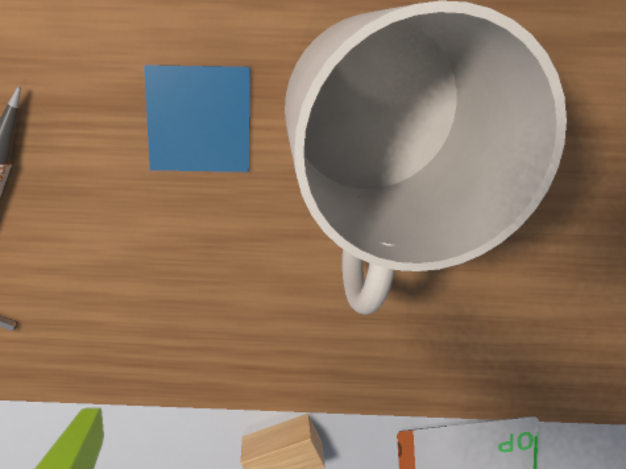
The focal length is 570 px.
lateral delta fingertips to the card
Options: right by 11 cm | left by 11 cm
=> right by 11 cm
Determine how far the end effector tips are from the tile at pixel [198, 117].
Options: 8 cm | 36 cm | 22 cm | 14 cm
=> 22 cm
The gripper needs to line up with the mug; what side-to-side move does that take?
Options: left by 6 cm | right by 6 cm
=> right by 6 cm
In the wrist-mounted camera's picture, how far above or below the tool's aim does the block at pixel [282, 452] appear?
Options: up by 16 cm | down by 16 cm
=> down by 16 cm
How much should the hand move up or down, in its own frame, to line up with the mug?
Options: down by 2 cm | up by 2 cm
=> up by 2 cm
